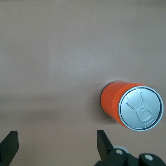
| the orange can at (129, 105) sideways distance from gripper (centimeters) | 24 right |
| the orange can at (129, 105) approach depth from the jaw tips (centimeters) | 30 |
